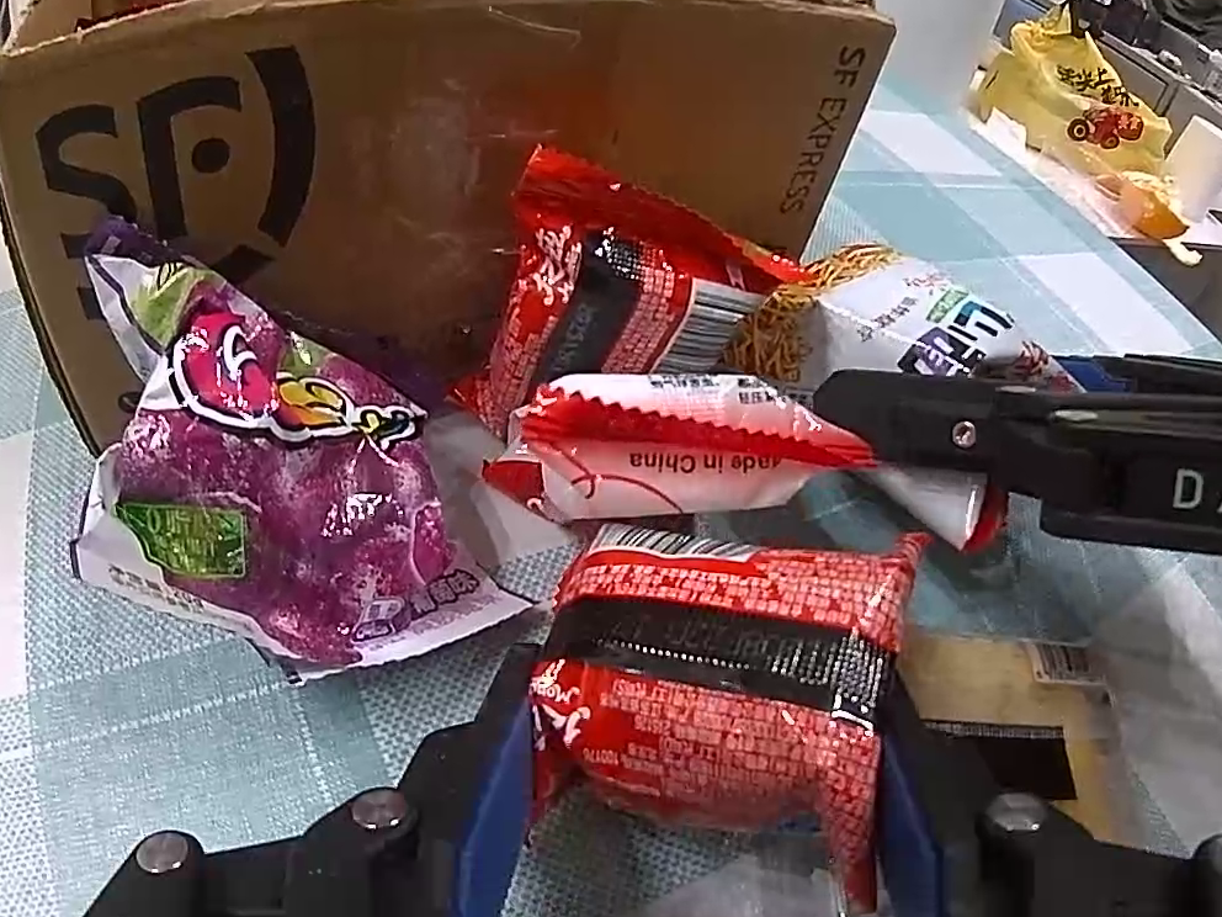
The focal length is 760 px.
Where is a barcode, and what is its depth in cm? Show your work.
Location: (627, 537)
Edge pixels: (596, 536), (754, 548)
Size in the image = √((754 - 596)² + (548 - 536)²) = 158 px
Physical size ≈ 2.6 cm
Depth = focal length · physical size / size in the image = 760 · 2.6 / 158 = 12.5 cm
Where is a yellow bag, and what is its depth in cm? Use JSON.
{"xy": [1051, 77], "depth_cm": 79.4}
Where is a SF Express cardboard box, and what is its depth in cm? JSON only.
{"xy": [319, 88], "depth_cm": 11.9}
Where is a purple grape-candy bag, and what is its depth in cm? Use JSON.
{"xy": [264, 499], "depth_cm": 11.6}
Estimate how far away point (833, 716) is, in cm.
9.5
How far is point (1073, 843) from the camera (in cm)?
6.6
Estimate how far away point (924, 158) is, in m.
0.392
